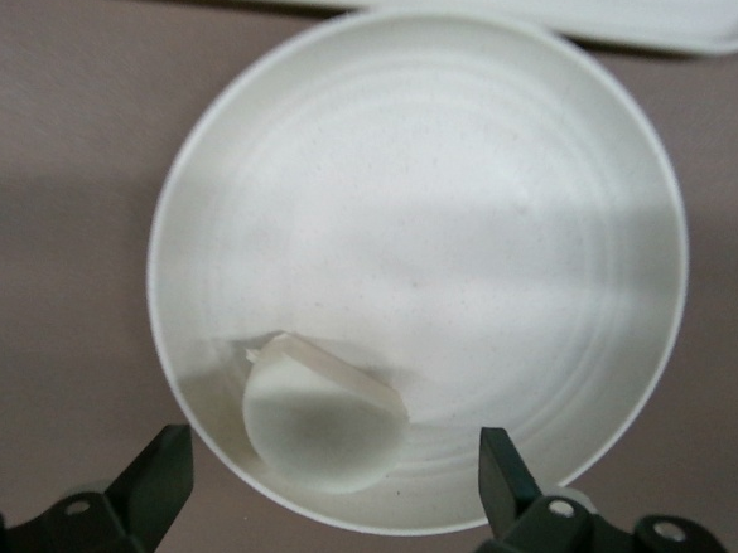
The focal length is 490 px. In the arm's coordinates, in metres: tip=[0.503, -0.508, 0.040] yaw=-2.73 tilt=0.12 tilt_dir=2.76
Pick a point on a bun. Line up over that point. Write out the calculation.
Bun: pixel (321, 425)
Spot straight below the gripper: (333, 420)
Offset right in the picture ≈ -0.005 m
Offset up in the picture ≈ -0.001 m
Picture right, in the arm's axes = (cos(yaw), sin(yaw)) = (cos(-2.73), sin(-2.73)) = (-0.916, -0.400)
Picture up, in the arm's axes = (-sin(yaw), cos(yaw)) = (0.400, -0.916)
Move = offset right * picture right + offset up * picture up = -0.005 * (-0.916, -0.400) + (-0.001) * (0.400, -0.916) = (0.004, 0.003) m
Target = tip + move = (0.503, -0.508) + (0.004, 0.003) = (0.507, -0.505) m
Length of the move = sqrt(0.004^2 + 0.003^2) = 0.005 m
Lined up to begin with (within 0.02 m)? 0.005 < 0.02, so yes
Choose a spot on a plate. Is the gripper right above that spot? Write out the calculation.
Plate: pixel (463, 217)
Spot straight below the gripper: (333, 420)
Offset right in the picture ≈ 0.054 m
Offset up in the picture ≈ 0.077 m
Picture right, in the arm's axes = (cos(yaw), sin(yaw)) = (cos(-2.73), sin(-2.73)) = (-0.916, -0.400)
Picture up, in the arm's axes = (-sin(yaw), cos(yaw)) = (0.400, -0.916)
Move = offset right * picture right + offset up * picture up = 0.054 * (-0.916, -0.400) + 0.077 * (0.400, -0.916) = (-0.019, -0.092) m
Target = tip + move = (0.503, -0.508) + (-0.019, -0.092) = (0.484, -0.600) m
Length of the move = sqrt((-0.019)^2 + (-0.092)^2) = 0.094 m
Lined up (within 0.02 m)? 0.094 >= 0.02, so no
